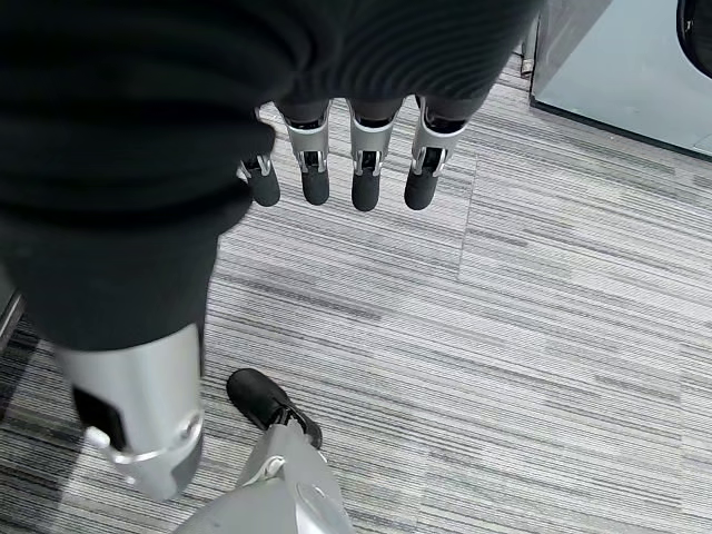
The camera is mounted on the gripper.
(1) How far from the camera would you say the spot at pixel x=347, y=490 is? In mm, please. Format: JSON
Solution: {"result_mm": 548}
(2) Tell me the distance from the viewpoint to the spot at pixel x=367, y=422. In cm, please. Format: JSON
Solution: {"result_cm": 57.8}
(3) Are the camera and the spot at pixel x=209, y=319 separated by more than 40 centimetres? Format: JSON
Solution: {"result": true}
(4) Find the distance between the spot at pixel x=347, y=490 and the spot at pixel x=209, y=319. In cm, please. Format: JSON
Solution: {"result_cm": 35.3}
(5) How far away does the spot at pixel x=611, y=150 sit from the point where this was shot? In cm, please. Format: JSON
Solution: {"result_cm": 74.7}
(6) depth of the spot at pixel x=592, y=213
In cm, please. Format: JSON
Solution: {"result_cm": 70.6}
